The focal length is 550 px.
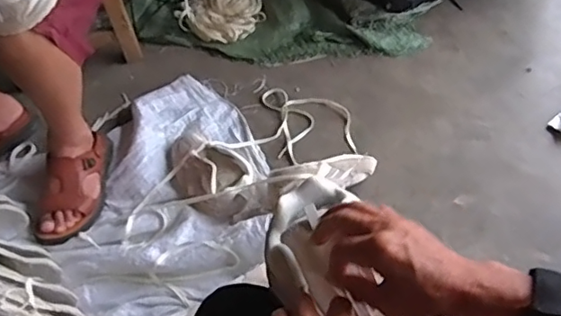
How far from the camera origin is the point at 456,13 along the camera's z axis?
1.775 m

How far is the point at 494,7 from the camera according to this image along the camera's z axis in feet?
5.857

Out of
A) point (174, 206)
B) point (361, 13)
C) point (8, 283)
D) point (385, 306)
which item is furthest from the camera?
point (361, 13)

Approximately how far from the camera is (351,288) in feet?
1.456

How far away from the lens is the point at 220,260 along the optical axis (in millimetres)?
1169

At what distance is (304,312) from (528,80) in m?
1.368

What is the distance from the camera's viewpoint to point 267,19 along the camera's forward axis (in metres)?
1.798

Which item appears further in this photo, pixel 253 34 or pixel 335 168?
pixel 253 34

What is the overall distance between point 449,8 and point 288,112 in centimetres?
73.9

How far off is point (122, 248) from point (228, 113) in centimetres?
45.3

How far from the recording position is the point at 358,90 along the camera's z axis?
1551 millimetres

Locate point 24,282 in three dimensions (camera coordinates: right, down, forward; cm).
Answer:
(-48.1, 23.9, 114.6)

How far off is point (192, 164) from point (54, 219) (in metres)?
0.318

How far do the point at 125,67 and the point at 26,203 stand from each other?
0.467 metres

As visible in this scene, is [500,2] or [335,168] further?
[500,2]

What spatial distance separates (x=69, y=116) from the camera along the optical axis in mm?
1294

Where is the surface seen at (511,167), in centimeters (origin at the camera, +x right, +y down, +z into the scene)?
(57.9, 2.5, 129.6)

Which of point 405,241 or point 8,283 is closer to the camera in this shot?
point 405,241

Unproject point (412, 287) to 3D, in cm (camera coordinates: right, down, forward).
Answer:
(9.9, 9.7, 39.9)

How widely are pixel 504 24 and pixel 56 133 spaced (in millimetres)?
1357

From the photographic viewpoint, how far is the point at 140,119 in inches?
58.79

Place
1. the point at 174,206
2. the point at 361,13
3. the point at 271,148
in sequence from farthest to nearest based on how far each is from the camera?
the point at 361,13
the point at 271,148
the point at 174,206

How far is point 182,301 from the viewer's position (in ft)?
3.799
